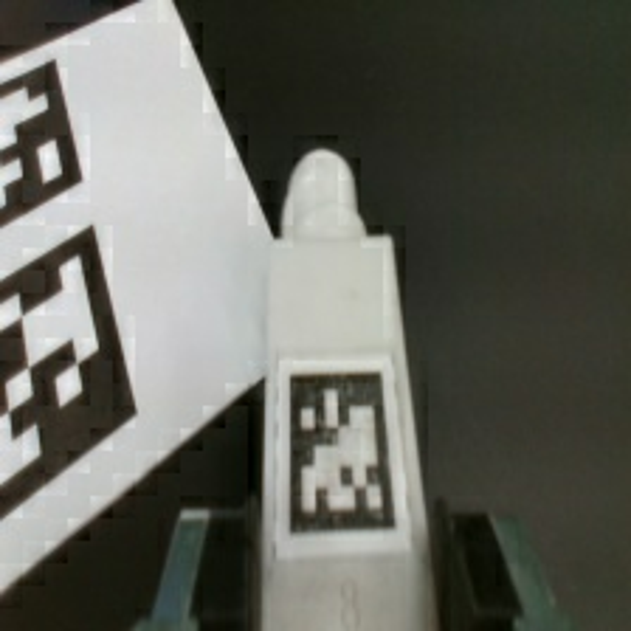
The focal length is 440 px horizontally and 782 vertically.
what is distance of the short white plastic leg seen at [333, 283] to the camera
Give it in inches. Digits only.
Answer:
4
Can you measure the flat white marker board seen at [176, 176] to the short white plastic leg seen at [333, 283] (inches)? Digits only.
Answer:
4
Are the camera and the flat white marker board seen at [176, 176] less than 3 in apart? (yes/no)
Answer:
no
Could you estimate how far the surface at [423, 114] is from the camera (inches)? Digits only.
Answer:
7
